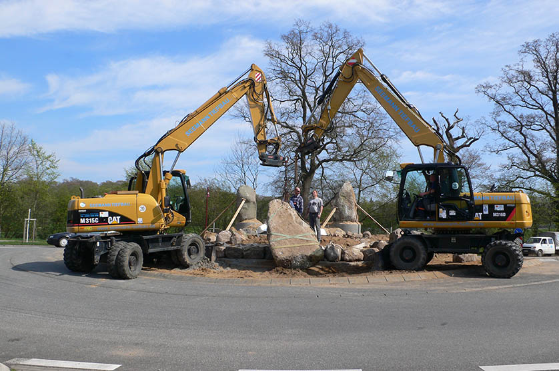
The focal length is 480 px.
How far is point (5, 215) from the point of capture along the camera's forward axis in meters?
40.9

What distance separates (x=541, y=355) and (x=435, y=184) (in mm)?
7366

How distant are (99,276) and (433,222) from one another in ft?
28.1

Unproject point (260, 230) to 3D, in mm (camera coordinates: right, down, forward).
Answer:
(-790, 1856, 20031)

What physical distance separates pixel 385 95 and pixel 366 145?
19.0 meters

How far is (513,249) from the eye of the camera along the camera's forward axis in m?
11.3

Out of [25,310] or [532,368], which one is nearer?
[532,368]

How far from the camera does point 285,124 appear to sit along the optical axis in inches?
1284

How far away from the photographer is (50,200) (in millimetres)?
40781

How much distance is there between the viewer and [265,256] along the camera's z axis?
48.3 ft

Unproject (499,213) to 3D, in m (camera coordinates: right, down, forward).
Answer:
(5.51, 0.70, 12.06)

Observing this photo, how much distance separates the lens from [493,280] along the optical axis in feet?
36.5

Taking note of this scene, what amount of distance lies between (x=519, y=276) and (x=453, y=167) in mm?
3092

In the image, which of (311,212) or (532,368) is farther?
(311,212)

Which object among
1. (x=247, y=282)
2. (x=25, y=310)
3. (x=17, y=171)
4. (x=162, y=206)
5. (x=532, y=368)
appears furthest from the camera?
(x=17, y=171)

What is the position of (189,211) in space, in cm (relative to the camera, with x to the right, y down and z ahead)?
(-270, 78, 1438)

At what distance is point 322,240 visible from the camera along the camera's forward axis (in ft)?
54.1

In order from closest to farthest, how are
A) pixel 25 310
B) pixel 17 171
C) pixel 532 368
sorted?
pixel 532 368 → pixel 25 310 → pixel 17 171

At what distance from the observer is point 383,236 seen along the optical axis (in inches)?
774

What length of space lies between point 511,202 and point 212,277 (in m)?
7.70

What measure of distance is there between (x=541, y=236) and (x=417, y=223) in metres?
22.9

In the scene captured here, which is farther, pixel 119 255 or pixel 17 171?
pixel 17 171

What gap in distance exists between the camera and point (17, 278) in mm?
11406
